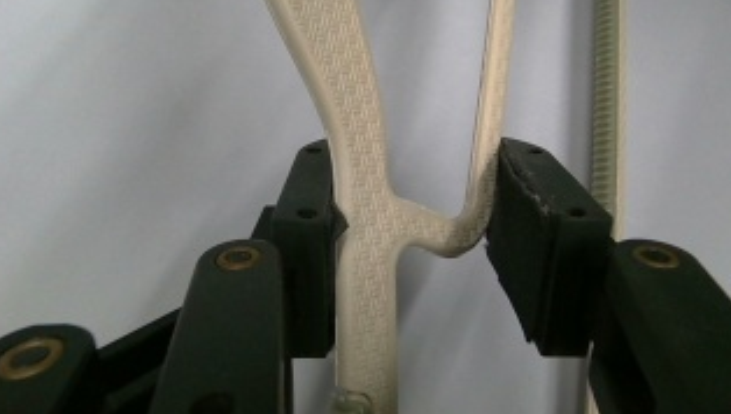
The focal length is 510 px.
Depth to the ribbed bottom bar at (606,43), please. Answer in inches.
about 5.7 inches
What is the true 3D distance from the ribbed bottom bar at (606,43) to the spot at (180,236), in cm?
about 13.0 centimeters
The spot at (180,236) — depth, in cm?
about 11.4 centimeters
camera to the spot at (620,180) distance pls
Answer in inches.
about 5.2 inches
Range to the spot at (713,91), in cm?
about 15.2 centimeters
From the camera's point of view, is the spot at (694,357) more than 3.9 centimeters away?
yep
